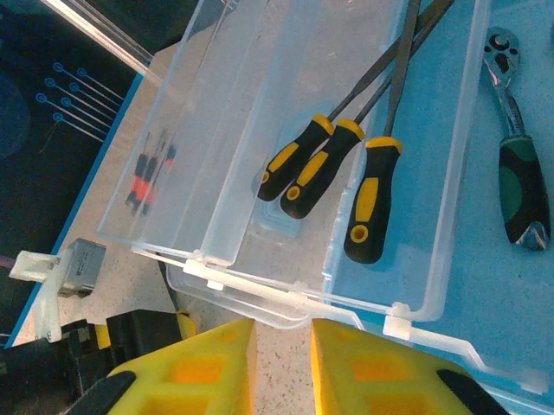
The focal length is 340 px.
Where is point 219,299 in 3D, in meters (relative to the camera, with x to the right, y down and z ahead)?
(-0.055, 0.083, 0.316)

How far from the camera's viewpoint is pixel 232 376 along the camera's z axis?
62 millimetres

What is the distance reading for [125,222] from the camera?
0.228 metres

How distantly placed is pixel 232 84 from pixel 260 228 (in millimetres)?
135

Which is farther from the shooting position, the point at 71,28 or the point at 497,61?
the point at 71,28

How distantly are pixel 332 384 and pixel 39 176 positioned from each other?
784 mm

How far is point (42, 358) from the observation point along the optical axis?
0.225 m

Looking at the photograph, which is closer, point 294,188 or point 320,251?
point 294,188

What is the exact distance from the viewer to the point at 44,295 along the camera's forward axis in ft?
0.829

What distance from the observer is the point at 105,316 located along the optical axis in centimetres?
43.2

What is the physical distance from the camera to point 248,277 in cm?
15.8

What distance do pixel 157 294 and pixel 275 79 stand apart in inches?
11.32

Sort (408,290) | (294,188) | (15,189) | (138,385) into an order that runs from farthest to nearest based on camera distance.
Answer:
(15,189), (408,290), (294,188), (138,385)

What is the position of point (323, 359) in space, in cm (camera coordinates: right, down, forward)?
(0.9, 3.0, 6.9)

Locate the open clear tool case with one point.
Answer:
[260,286]

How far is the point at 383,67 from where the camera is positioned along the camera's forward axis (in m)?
0.192

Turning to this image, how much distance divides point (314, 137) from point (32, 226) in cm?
69.8

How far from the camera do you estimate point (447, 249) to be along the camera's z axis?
11.9 centimetres
